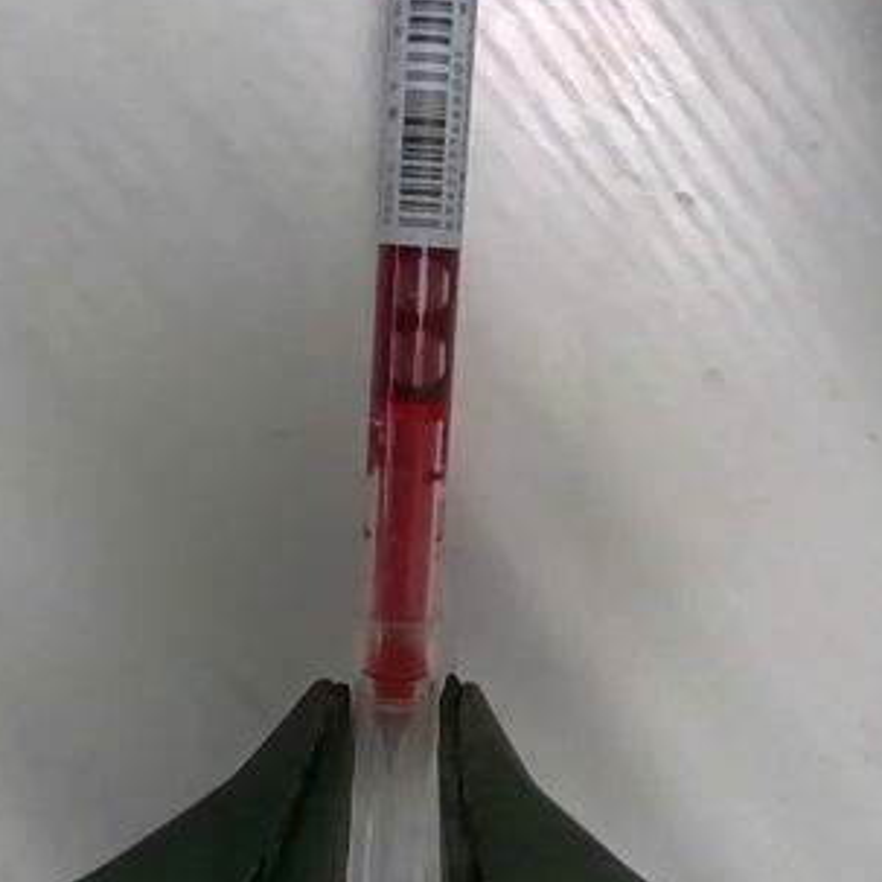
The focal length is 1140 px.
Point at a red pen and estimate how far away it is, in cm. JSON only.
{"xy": [423, 71], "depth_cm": 13.9}
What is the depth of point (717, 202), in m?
0.147
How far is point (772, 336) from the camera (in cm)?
15.2
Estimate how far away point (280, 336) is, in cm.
15.2
